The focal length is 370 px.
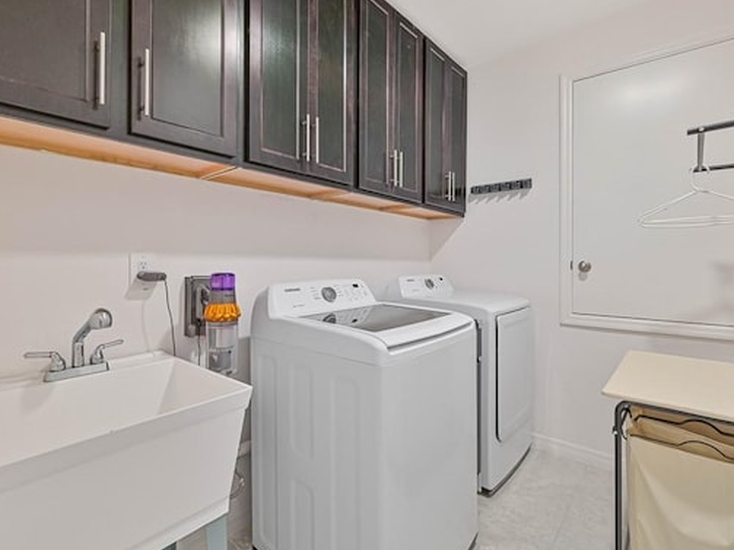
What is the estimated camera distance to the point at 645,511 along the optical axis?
51.8 inches

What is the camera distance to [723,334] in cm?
192

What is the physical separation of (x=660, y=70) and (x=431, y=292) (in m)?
1.74

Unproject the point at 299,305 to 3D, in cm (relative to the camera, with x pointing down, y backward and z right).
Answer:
(13, -157, -29)

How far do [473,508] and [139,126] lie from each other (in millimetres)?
1840

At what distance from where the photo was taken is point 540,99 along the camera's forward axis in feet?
7.99

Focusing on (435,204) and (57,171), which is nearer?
(57,171)

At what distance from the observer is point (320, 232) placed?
2034 millimetres

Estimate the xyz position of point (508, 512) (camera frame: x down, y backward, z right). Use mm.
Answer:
(1162, -1871, 688)

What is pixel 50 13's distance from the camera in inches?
33.0

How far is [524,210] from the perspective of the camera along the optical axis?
249 centimetres

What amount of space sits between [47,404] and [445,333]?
126 cm

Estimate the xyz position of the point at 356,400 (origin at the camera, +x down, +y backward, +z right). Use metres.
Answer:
(0.39, -1.16, -0.03)

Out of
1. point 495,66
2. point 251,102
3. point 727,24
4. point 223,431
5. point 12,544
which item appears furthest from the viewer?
point 495,66

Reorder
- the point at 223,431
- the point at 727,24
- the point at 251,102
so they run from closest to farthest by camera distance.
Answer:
the point at 223,431, the point at 251,102, the point at 727,24

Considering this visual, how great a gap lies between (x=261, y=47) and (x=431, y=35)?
1.43 m

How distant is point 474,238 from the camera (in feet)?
8.87

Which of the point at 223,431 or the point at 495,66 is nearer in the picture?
the point at 223,431

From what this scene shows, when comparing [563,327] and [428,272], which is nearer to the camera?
[563,327]

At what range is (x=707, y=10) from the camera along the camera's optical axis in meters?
1.95

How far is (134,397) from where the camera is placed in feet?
3.88

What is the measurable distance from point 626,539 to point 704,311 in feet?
3.84

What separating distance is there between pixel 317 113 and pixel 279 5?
0.39 m
